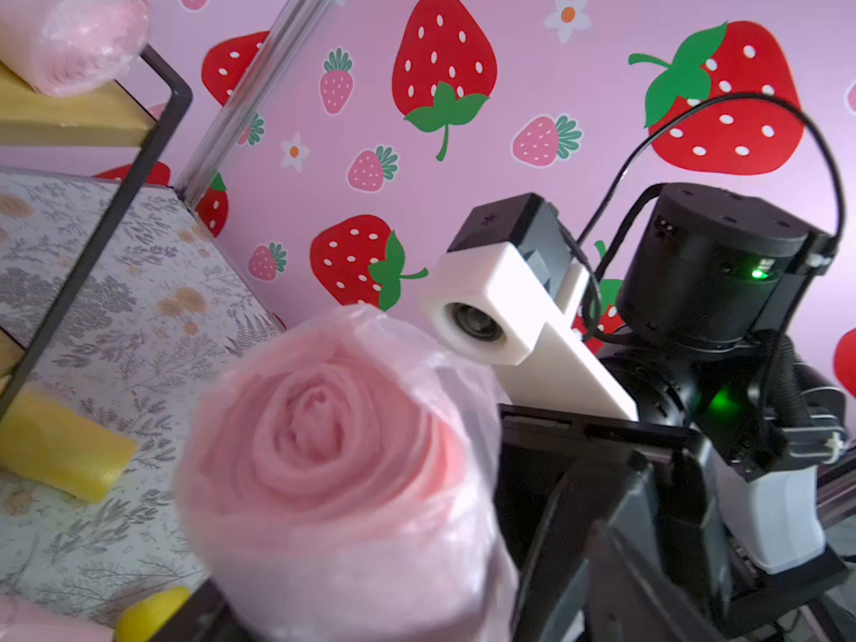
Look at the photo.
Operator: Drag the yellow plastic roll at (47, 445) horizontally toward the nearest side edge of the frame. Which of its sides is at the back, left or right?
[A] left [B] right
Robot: B
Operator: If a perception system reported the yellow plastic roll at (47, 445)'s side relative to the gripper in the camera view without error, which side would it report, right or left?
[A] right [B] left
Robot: B
